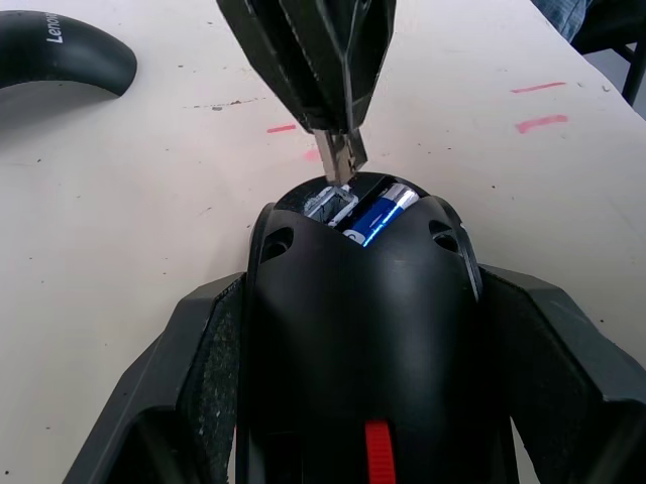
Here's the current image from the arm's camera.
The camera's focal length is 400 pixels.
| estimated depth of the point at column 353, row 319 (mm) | 80 |
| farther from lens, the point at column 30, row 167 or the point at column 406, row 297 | point at column 30, row 167 |
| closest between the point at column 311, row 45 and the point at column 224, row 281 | point at column 311, row 45 |
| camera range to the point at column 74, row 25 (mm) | 172 |
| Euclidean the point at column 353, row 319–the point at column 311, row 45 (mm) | 51 |
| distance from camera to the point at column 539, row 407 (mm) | 66 |
